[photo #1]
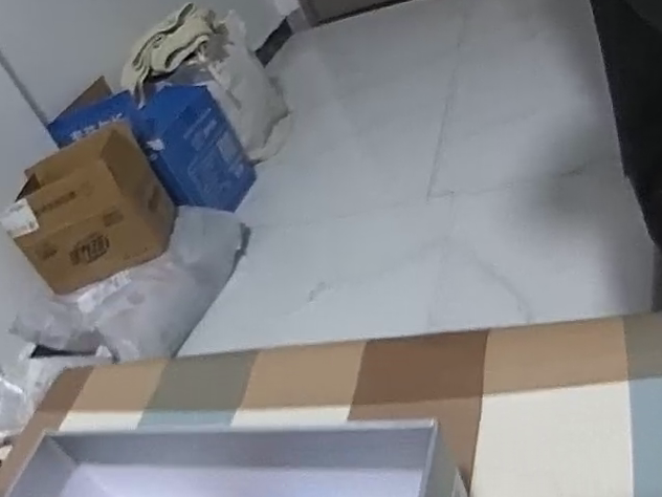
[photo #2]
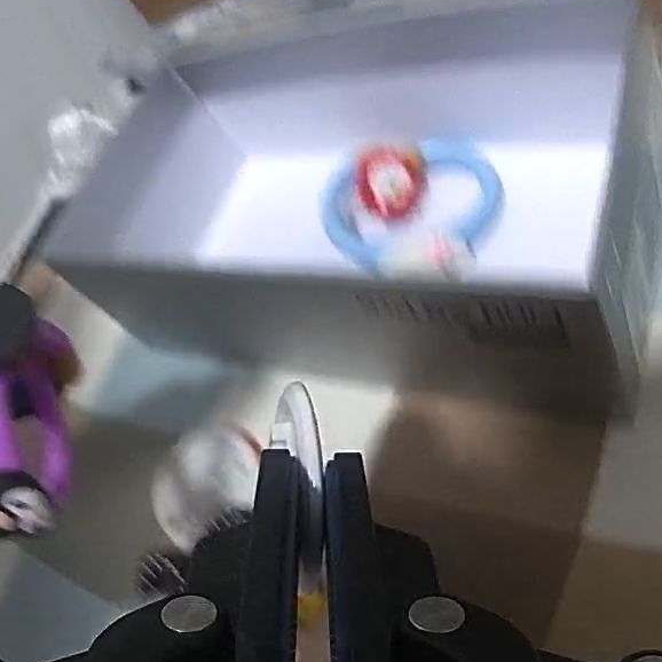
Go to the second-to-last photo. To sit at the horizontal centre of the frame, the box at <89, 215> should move right.
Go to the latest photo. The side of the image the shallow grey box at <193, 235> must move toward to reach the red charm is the right.
